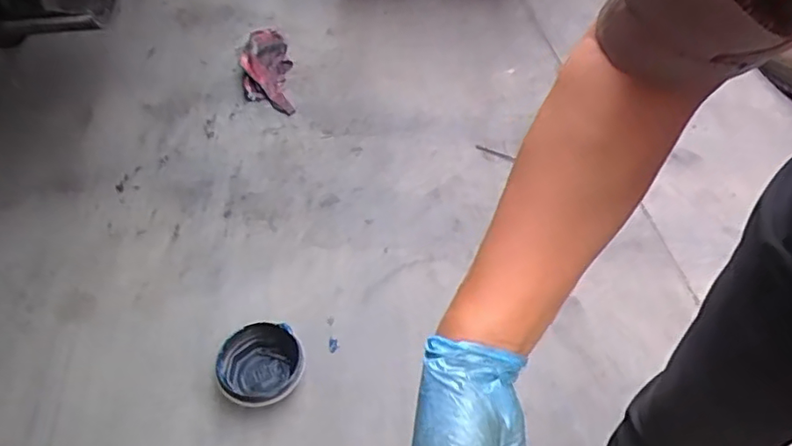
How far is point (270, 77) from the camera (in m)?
1.694
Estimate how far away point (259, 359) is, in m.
1.112
